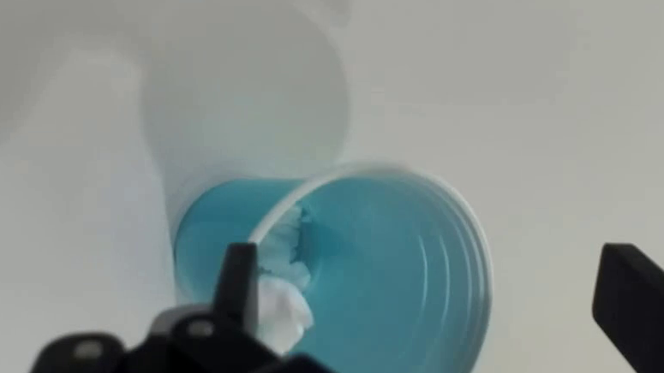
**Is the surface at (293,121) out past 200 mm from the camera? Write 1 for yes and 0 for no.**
1

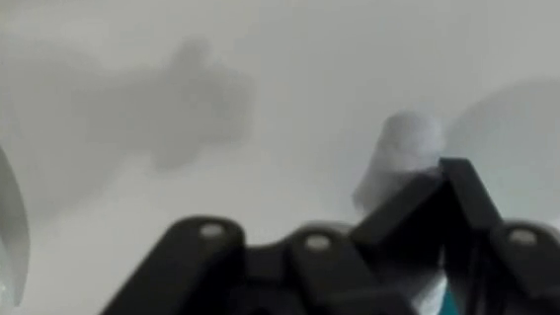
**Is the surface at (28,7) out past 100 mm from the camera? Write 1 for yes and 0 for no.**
1

